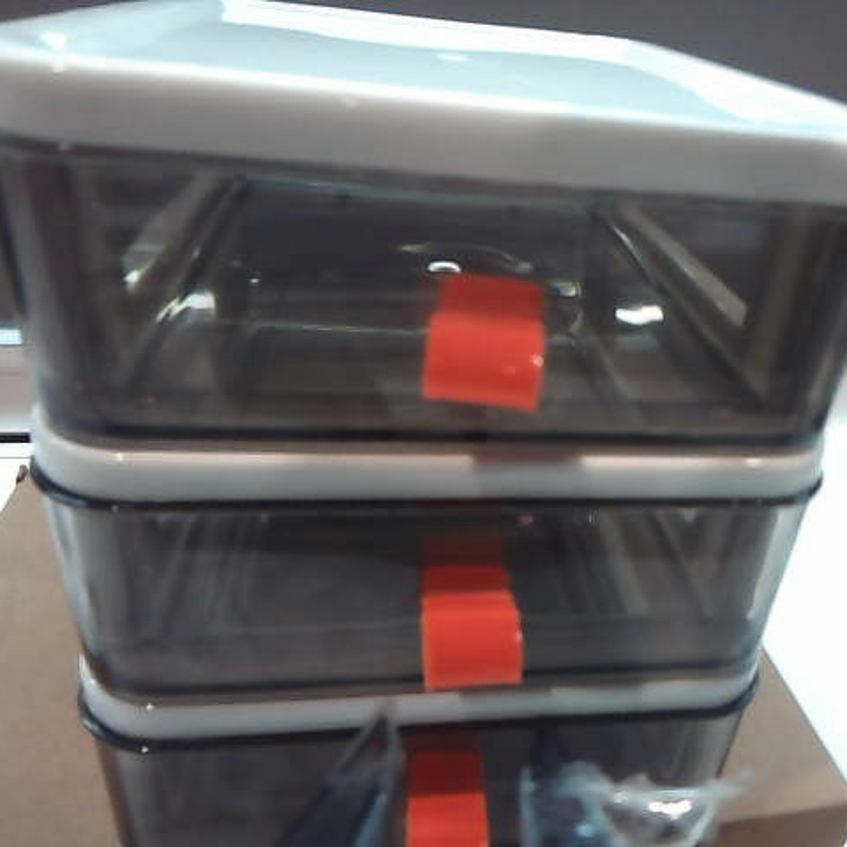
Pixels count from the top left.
(1) Along the gripper's pointing direction, how far is the fingertip plane from the cardboard box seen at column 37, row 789?
Solution: 2.2 in
(2) lateral offset of the cardboard box from the gripper fingers?
Solution: 4.3 in to the left
(3) From the camera's perspective on the wrist, up or down to point at the cardboard box?
Solution: Down
